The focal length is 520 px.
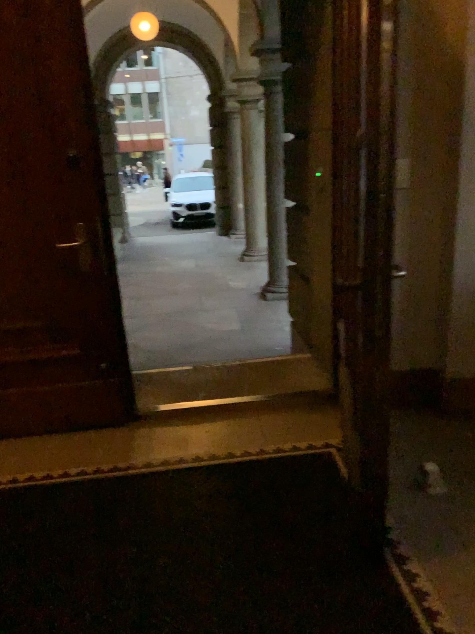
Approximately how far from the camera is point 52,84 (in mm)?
2387

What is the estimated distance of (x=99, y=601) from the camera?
1.75 meters

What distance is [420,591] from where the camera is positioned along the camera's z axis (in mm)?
1709

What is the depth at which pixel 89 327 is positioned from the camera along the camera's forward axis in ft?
9.01

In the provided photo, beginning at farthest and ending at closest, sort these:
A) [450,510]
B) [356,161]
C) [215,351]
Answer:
[215,351], [450,510], [356,161]

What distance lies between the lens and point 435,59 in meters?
2.43

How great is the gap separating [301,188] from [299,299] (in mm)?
846

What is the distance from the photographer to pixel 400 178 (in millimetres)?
2635

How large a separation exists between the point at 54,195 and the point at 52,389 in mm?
1024

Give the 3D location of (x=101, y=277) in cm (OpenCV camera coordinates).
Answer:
(-70, -17, 270)

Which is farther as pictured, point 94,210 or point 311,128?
point 311,128

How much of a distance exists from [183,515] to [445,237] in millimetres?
1852

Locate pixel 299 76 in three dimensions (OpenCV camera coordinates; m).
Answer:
(0.42, -1.55, 3.49)

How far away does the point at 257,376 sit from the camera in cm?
334

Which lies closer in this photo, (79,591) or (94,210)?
(79,591)

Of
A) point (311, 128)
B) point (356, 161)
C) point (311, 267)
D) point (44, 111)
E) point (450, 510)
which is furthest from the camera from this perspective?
point (311, 267)

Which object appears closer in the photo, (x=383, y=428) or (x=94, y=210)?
(x=383, y=428)

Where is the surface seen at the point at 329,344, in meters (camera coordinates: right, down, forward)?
(0.54, 0.20, 3.07)

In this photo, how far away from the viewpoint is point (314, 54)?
114 inches

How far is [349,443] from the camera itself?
6.37ft

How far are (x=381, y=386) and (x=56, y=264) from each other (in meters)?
1.74

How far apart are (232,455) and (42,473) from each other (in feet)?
3.00

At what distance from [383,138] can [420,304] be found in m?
1.55
